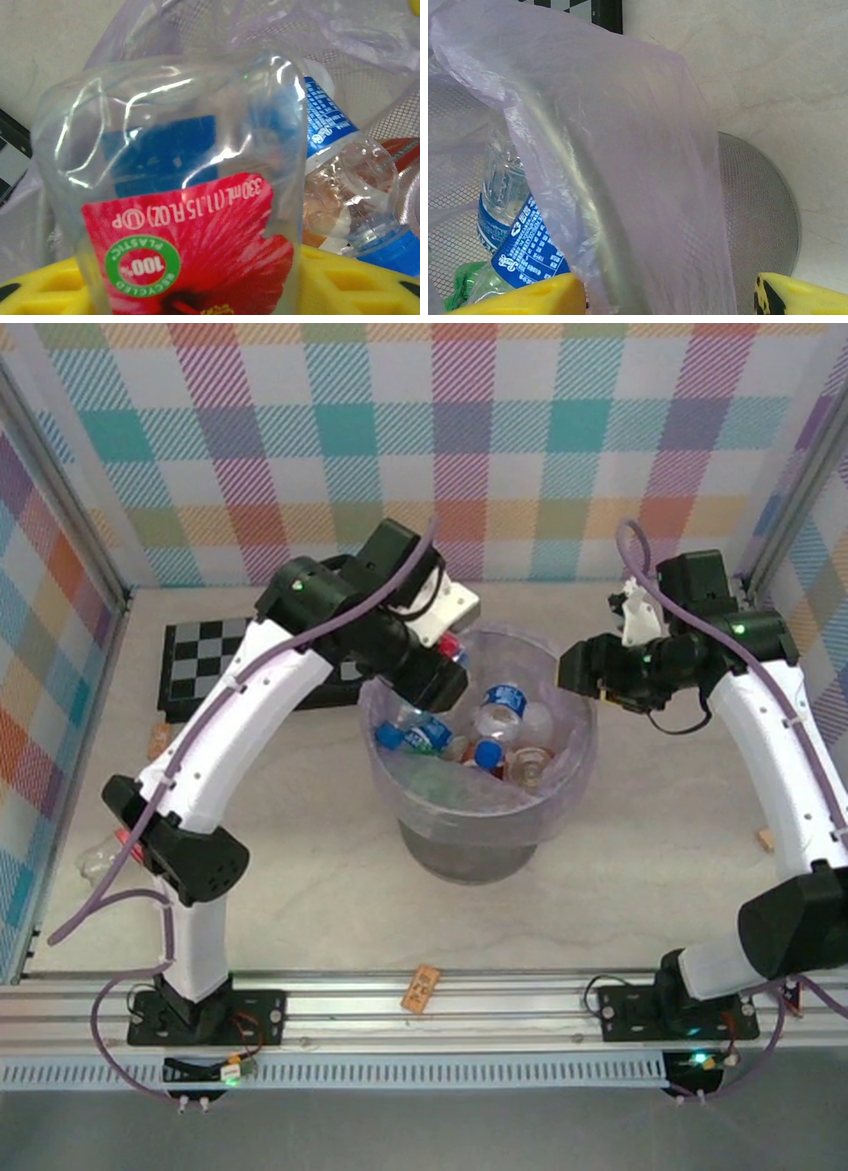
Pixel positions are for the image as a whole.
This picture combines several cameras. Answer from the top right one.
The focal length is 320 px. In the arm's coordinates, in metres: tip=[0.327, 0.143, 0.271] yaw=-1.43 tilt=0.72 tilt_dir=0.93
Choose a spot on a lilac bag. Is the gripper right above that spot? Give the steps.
Lilac bag: pixel (627, 134)
Going straight down, the gripper lands at: (668, 289)
Offset right in the picture ≈ -0.013 m
Offset up in the picture ≈ 0.046 m
Picture right, in the arm's axes = (cos(yaw), sin(yaw)) = (cos(-1.43), sin(-1.43)) = (0.140, -0.990)
Picture up, in the arm's axes = (-sin(yaw), cos(yaw)) = (0.990, 0.140)
Move = offset right × picture right + offset up × picture up = -0.013 × (0.140, -0.990) + 0.046 × (0.990, 0.140) = (0.044, 0.019) m
Target = tip + move = (0.327, 0.143) + (0.044, 0.019) = (0.371, 0.162) m
Length of the move = √(0.044² + 0.019²) = 0.048 m
Lined up (within 0.02 m)? 0.048 ≥ 0.02, so no
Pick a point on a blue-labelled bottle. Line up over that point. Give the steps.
Blue-labelled bottle: pixel (527, 254)
Going straight down, the gripper lands at: (668, 289)
Offset right in the picture ≈ -0.080 m
Offset up in the picture ≈ -0.001 m
Picture right, in the arm's axes = (cos(yaw), sin(yaw)) = (cos(-1.43), sin(-1.43)) = (0.140, -0.990)
Picture up, in the arm's axes = (-sin(yaw), cos(yaw)) = (0.990, 0.140)
Move = offset right × picture right + offset up × picture up = -0.080 × (0.140, -0.990) + (-0.001) × (0.990, 0.140) = (-0.012, 0.079) m
Target = tip + move = (0.327, 0.143) + (-0.012, 0.079) = (0.315, 0.222) m
Length of the move = √((-0.012)² + 0.079²) = 0.080 m
Already lined up (within 0.02 m)? 0.080 ≥ 0.02, so no
